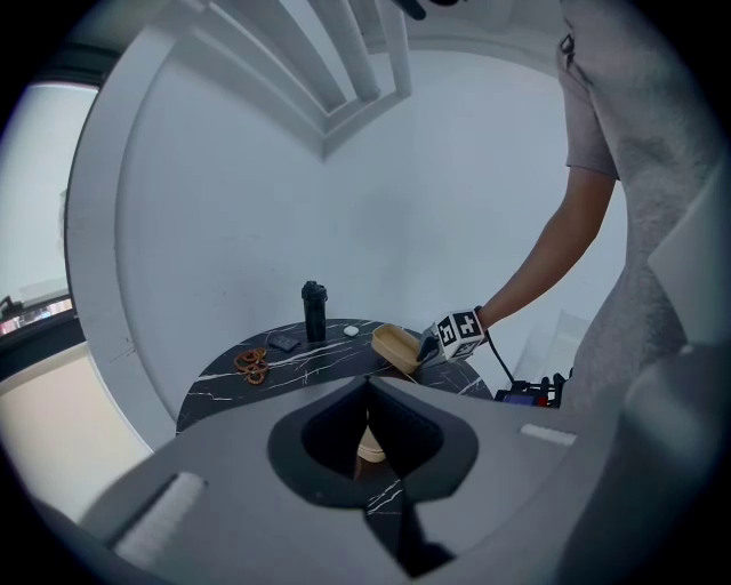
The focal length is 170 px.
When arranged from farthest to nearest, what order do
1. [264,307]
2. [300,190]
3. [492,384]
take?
[492,384] → [300,190] → [264,307]

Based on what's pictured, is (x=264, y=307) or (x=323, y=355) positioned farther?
(x=264, y=307)

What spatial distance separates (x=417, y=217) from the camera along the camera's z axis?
0.825 m

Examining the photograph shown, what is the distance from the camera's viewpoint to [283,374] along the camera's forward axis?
1.373 ft

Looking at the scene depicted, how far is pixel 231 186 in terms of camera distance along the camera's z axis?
42.8 centimetres

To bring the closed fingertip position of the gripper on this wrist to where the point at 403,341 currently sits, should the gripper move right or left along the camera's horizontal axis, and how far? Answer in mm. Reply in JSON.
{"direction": "right", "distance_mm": 121}

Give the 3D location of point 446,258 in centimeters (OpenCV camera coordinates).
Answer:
(41.5, -16.7, 82.2)

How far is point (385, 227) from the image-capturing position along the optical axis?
887 millimetres

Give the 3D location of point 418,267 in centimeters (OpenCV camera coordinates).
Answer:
(28.4, -12.4, 87.6)

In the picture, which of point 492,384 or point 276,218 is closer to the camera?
point 276,218

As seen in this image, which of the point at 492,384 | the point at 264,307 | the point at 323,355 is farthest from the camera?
the point at 492,384

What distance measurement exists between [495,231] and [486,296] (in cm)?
33.5

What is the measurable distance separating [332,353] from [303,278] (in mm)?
487

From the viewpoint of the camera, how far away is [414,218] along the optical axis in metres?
0.831

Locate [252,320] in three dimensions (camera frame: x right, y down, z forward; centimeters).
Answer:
(-42.5, 11.1, 58.7)

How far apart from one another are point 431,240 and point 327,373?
76.1 centimetres

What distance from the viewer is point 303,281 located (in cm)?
87.7

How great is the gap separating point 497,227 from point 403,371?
81.4 centimetres

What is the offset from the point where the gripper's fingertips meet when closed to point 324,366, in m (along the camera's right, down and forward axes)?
(-0.122, 0.163, 0.359)

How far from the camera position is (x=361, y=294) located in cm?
100.6

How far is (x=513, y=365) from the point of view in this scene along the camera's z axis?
31.66 inches

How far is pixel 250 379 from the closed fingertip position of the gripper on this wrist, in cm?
43.5

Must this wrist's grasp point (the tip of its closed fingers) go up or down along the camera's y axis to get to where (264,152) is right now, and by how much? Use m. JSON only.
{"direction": "up", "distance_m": 0.603}

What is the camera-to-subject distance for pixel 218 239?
42.6 centimetres

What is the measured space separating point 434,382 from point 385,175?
3.174 feet

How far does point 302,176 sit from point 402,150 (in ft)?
1.812

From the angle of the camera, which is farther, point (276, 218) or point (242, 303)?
point (276, 218)
